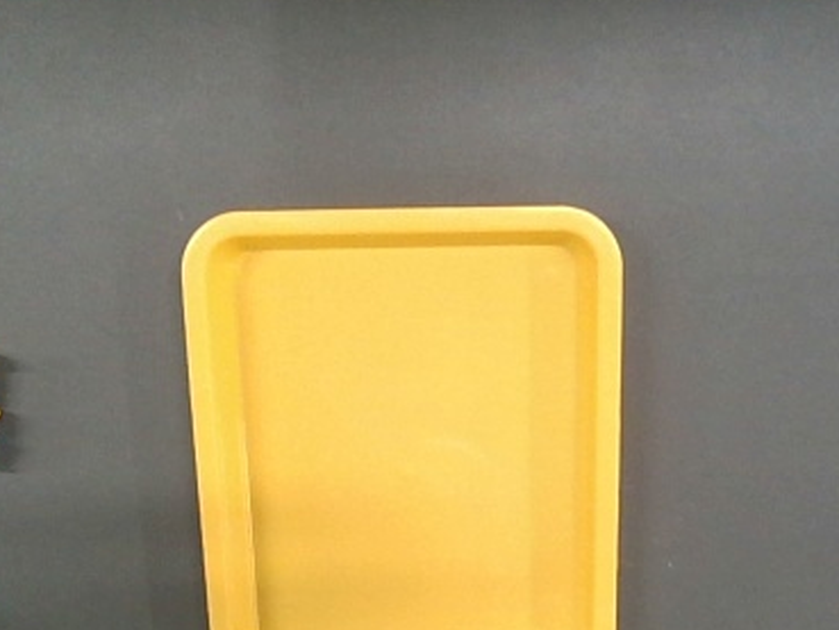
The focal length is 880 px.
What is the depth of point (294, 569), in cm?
59.5
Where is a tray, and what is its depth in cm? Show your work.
Pixel: (405, 369)
Edges: (198, 463), (617, 463)
Size in the image = 617 − 198 = 419 px
Real size ≈ 26.2 cm
Distance = focal length × real size / size in the image = 880 × 26.2 / 419 = 55.0 cm
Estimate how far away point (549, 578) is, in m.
0.59
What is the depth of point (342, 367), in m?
0.57
